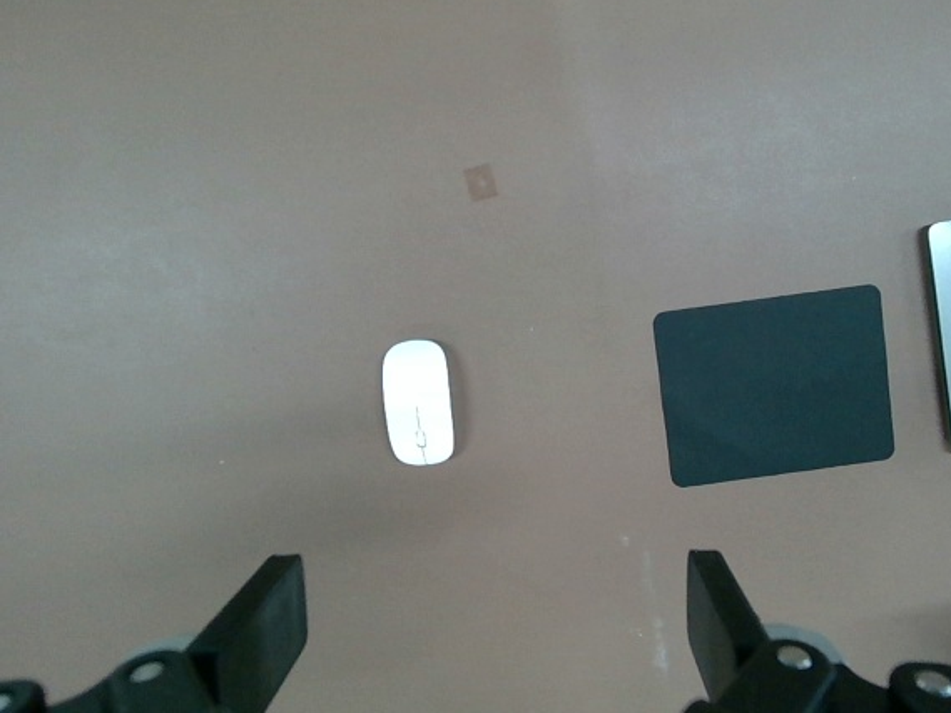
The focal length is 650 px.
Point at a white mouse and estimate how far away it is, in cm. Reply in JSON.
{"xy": [418, 404], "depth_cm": 57.6}
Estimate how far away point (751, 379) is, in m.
0.584
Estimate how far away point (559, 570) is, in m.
0.599
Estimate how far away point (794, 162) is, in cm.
56.7
